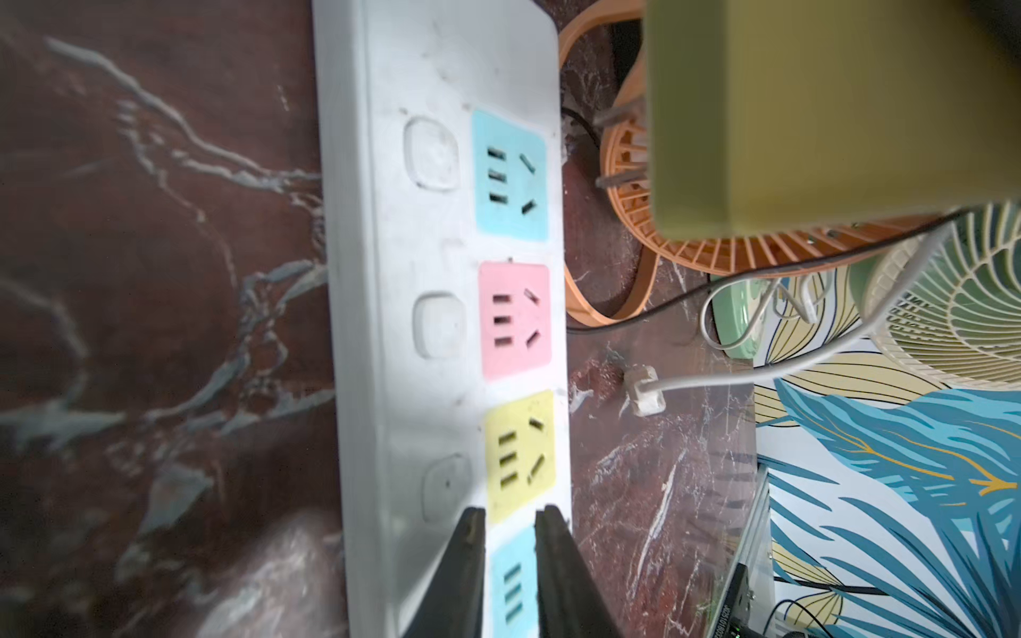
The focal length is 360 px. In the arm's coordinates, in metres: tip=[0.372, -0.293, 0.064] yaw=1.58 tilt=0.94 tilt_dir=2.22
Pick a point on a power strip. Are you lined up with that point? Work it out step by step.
Power strip: at (441, 310)
Spot straight below the gripper: (473, 502)
Gap right in the image ≈ -0.014 m
Gap up in the image ≈ 0.053 m
Image right, in the arm's axes = (cos(yaw), sin(yaw)) = (cos(1.58), sin(1.58)) = (-0.009, 1.000)
Image up, in the arm's axes = (-sin(yaw), cos(yaw)) = (-1.000, -0.009)
Move = gap right × image right + gap up × image up = -0.014 × (-0.009, 1.000) + 0.053 × (-1.000, -0.009) = (-0.053, -0.014) m
Target = tip + move = (0.372, -0.293) + (-0.053, -0.014) = (0.319, -0.307) m
Distance to move = √((-0.053)² + (-0.014)²) = 0.055 m
Lined up (within 0.02 m)? 0.055 ≥ 0.02, so no
